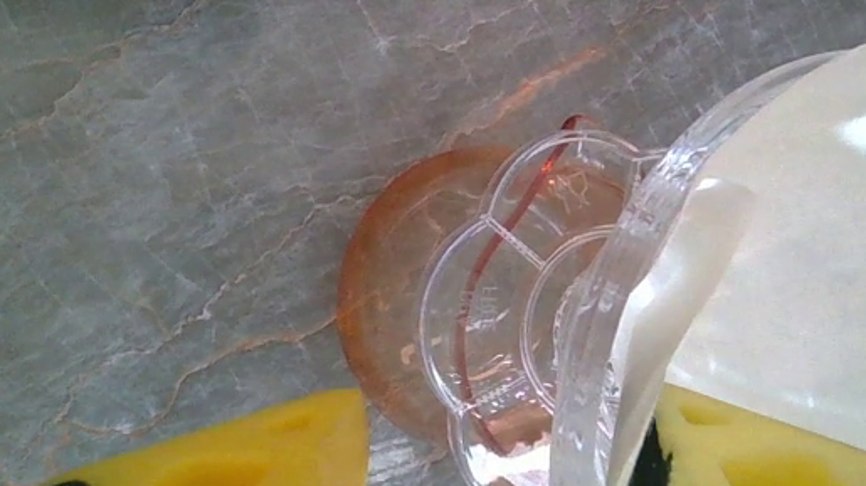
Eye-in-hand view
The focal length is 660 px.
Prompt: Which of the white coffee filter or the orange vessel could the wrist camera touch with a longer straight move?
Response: The orange vessel

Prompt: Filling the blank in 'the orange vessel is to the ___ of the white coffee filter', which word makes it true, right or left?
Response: Left

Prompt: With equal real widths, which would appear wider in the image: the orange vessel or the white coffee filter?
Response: The white coffee filter

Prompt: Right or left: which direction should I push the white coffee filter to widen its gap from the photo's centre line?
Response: Right

